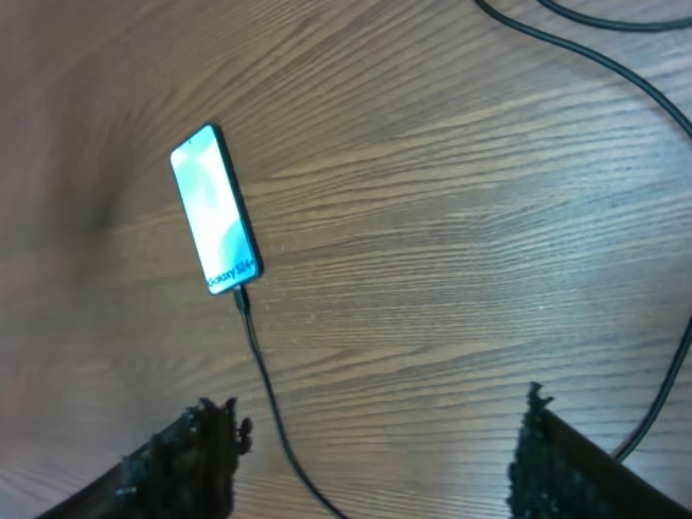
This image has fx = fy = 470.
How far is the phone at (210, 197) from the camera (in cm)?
47.0
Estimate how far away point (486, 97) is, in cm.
32.4
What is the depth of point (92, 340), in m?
0.61
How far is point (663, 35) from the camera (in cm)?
26.9
